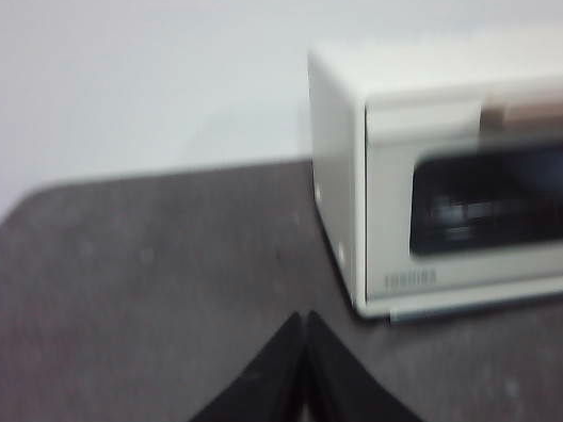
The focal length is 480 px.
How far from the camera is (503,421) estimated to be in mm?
314

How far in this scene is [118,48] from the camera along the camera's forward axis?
66.0 centimetres

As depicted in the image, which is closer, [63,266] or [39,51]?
[63,266]

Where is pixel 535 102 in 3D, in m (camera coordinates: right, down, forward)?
(0.154, -0.066, 0.288)

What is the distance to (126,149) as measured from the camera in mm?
724

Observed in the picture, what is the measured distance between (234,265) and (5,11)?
1.468 feet

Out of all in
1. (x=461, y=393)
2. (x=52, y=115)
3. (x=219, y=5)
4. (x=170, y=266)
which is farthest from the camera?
(x=52, y=115)

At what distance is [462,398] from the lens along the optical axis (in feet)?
1.09

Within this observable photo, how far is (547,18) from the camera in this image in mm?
687

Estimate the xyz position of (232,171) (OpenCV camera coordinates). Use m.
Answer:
(-0.074, -0.061, 0.740)

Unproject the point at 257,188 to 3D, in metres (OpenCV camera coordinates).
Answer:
(-0.033, -0.032, 0.675)

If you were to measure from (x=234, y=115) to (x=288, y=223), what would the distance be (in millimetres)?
225

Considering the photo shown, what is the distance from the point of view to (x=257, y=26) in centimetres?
66.1

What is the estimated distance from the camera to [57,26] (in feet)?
2.10

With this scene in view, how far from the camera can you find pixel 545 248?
0.37 m

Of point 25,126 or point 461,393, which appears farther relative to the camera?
point 25,126

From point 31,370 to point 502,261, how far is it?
380 mm

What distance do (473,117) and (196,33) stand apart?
46.2cm

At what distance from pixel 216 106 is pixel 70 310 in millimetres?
362

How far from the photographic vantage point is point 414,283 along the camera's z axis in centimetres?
37.1

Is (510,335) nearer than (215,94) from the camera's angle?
Yes

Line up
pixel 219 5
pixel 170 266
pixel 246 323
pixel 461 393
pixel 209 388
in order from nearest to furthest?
pixel 461 393
pixel 209 388
pixel 246 323
pixel 170 266
pixel 219 5

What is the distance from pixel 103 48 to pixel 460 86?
520 mm
